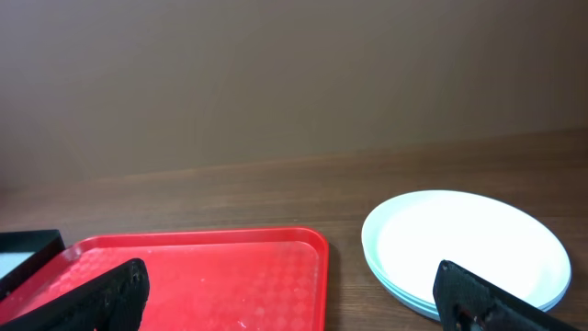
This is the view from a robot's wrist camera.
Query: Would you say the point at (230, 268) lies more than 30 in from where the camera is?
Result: No
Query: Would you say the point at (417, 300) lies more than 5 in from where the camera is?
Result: Yes
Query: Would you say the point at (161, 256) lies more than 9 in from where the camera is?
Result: Yes
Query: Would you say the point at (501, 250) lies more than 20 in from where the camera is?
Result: No
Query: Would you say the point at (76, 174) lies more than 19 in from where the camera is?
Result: Yes
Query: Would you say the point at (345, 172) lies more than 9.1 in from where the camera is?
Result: Yes
